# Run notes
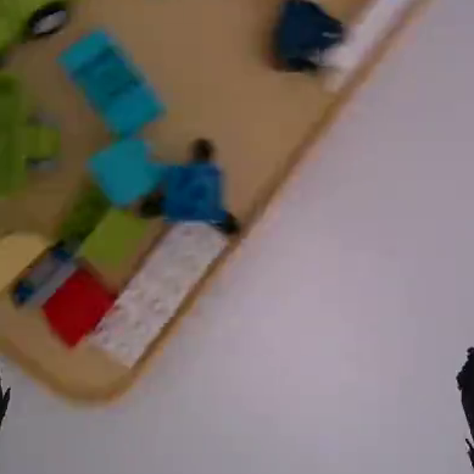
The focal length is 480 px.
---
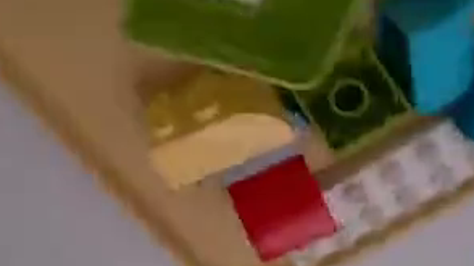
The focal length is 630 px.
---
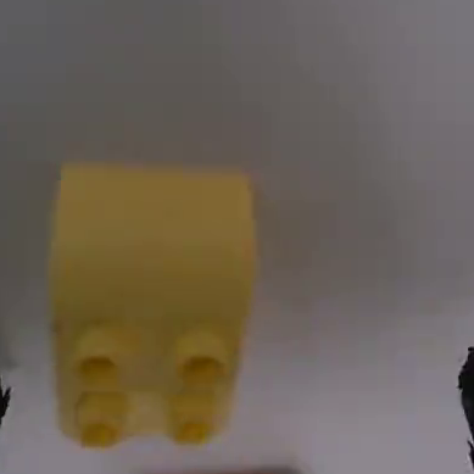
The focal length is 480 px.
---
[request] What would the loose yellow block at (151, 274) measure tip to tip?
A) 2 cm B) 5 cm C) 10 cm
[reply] B
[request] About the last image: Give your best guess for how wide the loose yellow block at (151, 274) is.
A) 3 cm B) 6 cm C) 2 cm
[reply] A
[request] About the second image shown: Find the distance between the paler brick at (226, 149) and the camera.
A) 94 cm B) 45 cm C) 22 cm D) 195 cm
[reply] C
